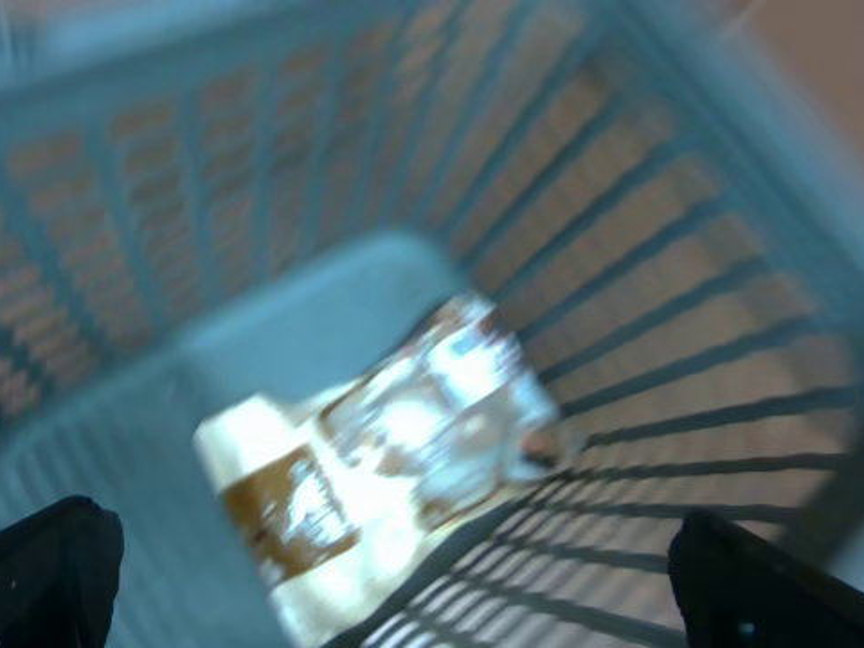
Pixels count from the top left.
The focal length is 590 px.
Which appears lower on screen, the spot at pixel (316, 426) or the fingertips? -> The fingertips
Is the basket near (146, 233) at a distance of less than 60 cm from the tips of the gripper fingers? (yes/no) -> Yes
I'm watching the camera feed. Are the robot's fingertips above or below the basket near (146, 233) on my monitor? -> Below
